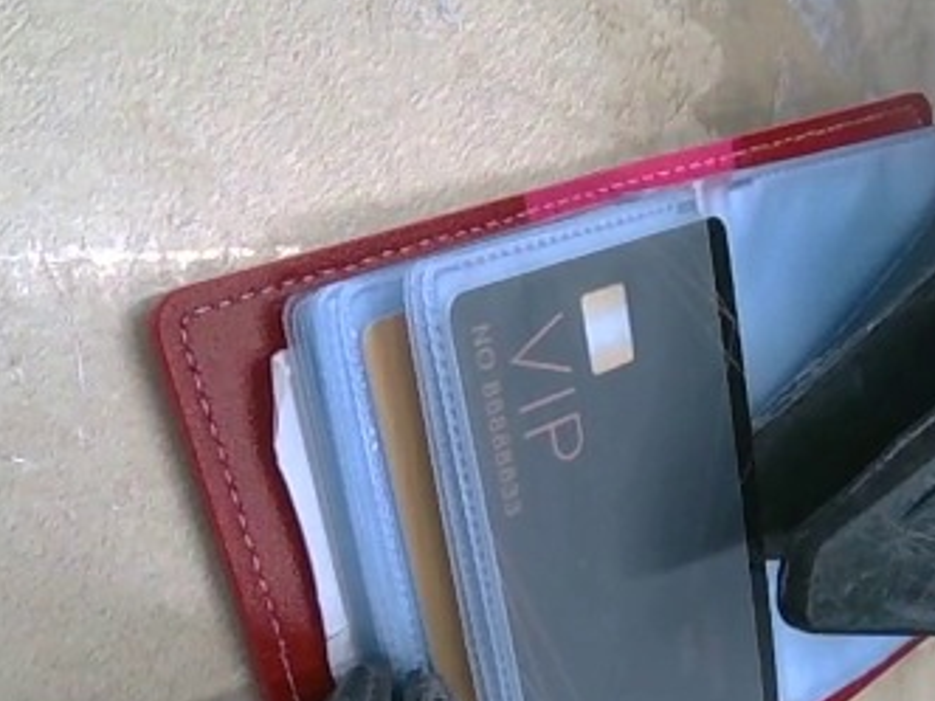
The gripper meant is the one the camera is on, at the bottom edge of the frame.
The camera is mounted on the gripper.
<question>Measure the gap from the fingertips to the dark grey card marked VIP at (598, 364). Reply in plain English.</question>
<answer>Around 5.3 centimeters to the dark grey card marked VIP at (598, 364).</answer>
<question>Are my fingertips within 7 centimeters of the gold-tan card at (387, 339)? Write 1 for yes and 0 for no.</question>
<answer>1</answer>
